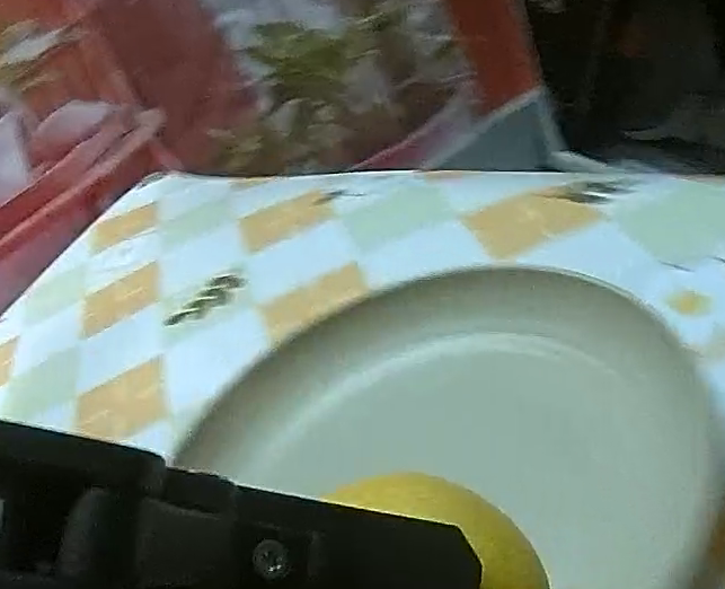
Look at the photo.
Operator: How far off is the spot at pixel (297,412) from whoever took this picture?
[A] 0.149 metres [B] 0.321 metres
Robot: B
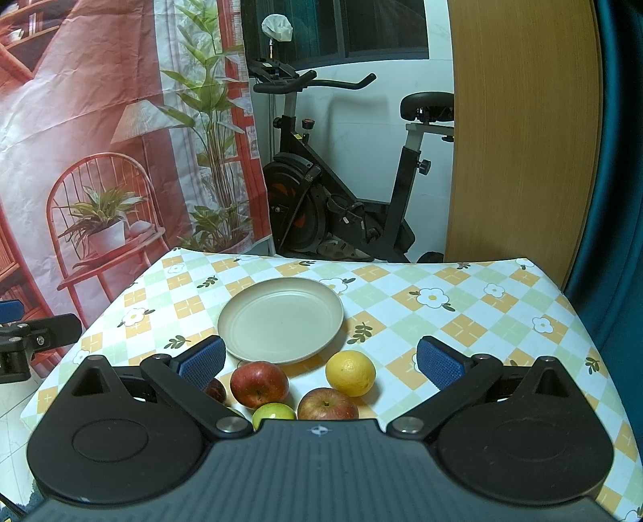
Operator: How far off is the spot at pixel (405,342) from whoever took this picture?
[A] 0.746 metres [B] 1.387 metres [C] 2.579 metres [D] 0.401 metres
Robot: D
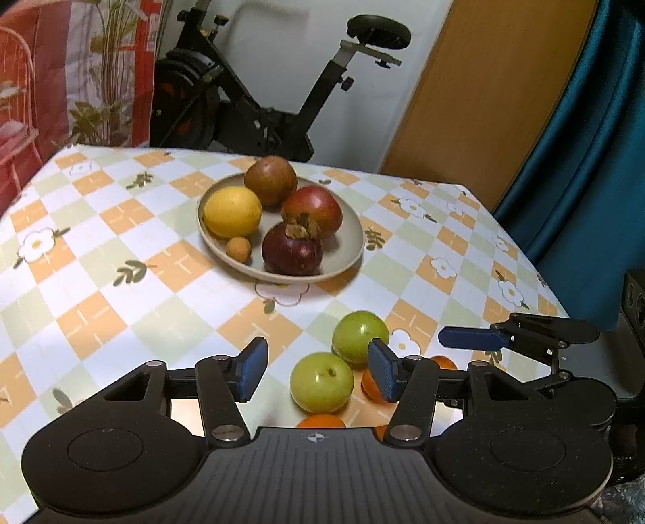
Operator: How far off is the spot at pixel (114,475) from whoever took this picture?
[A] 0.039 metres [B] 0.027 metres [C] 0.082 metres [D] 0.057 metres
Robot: A
